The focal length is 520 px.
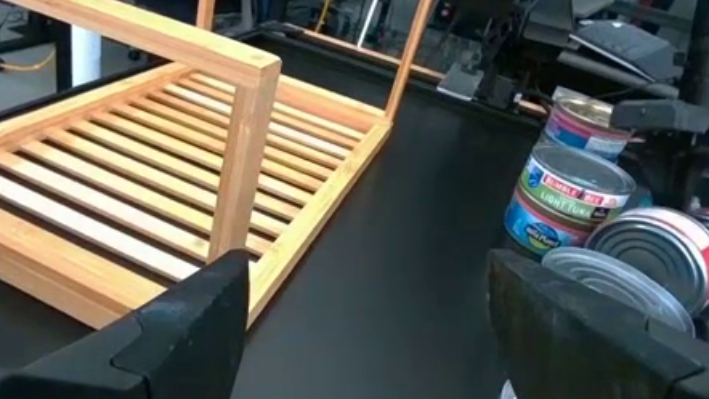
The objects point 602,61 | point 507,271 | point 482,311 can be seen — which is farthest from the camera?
point 602,61

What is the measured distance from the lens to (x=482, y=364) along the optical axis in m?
0.33

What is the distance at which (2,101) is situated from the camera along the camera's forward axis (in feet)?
6.35

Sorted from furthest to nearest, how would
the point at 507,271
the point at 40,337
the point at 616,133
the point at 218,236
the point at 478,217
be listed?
the point at 616,133, the point at 478,217, the point at 40,337, the point at 218,236, the point at 507,271

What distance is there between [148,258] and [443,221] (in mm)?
254

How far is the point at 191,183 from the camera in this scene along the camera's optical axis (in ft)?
1.34

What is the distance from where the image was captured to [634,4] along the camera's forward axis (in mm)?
2400

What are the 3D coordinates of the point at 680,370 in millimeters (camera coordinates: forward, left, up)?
(62, -37, -19)

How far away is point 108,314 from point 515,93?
2.054 feet

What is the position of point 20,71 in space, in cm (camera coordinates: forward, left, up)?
(219.3, 150.3, 57.7)

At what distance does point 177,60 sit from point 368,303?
212 mm

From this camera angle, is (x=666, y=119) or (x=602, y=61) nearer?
(x=666, y=119)

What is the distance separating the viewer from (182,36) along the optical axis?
0.601 feet

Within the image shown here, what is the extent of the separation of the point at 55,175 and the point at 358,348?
24.7cm

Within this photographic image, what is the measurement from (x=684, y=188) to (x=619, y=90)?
1.809ft

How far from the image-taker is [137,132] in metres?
0.44

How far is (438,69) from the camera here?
87.8 cm

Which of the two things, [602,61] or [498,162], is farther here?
[602,61]

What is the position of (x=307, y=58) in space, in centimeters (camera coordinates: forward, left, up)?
(75.7, 7.1, 20.8)

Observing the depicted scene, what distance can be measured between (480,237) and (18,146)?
14.87 inches

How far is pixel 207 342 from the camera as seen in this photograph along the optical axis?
0.08 metres

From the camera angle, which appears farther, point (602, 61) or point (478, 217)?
point (602, 61)

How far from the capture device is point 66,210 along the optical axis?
1.078ft
